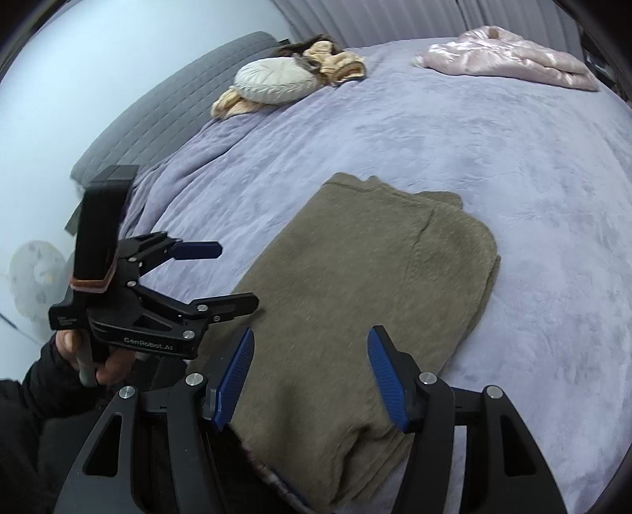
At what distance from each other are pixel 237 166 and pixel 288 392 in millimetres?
595

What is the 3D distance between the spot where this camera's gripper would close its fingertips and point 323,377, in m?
0.04

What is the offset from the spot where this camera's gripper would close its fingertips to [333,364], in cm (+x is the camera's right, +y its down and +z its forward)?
(1.5, 2.6, 2.2)

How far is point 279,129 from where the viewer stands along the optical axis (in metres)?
0.62

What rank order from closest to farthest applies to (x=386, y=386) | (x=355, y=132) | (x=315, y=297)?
(x=386, y=386) < (x=315, y=297) < (x=355, y=132)

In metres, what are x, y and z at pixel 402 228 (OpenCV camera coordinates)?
(0.079, -0.035, 0.194)

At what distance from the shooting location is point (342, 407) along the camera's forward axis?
0.427ft

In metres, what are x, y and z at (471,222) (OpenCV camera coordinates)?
(0.129, -0.038, 0.159)

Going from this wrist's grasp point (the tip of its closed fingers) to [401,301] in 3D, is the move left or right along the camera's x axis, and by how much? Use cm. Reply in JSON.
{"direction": "right", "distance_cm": 6.1}

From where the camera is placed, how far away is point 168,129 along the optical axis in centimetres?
93.5

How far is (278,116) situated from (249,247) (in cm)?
59.8

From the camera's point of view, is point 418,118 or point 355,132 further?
point 355,132

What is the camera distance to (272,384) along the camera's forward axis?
157 mm

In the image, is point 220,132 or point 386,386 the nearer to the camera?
point 386,386

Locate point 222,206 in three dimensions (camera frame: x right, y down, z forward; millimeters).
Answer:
(-179, -131, 470)

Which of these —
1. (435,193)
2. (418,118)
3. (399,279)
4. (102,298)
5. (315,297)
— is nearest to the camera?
(102,298)

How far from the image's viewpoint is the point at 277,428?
136 mm

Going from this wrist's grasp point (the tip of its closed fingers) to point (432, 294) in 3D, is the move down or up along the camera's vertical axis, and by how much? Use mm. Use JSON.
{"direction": "up", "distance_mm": 20}

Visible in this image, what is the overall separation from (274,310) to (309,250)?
6.2 cm

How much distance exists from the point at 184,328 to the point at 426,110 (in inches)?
19.63

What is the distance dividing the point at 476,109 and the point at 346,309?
0.43 metres

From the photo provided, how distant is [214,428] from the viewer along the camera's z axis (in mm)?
60

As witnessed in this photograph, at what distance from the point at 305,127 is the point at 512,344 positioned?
0.56 metres

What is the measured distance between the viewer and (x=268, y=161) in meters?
0.49

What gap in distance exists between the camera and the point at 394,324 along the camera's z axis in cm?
14.7

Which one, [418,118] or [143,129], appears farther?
[143,129]

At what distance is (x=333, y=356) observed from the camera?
15.5 centimetres
